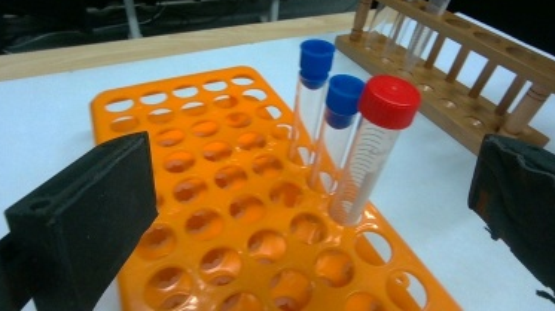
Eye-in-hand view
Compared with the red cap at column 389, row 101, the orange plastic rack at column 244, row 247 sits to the left in the photo.
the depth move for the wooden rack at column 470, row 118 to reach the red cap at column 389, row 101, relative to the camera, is closer
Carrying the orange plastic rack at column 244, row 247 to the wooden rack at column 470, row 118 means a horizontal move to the right in the frame.
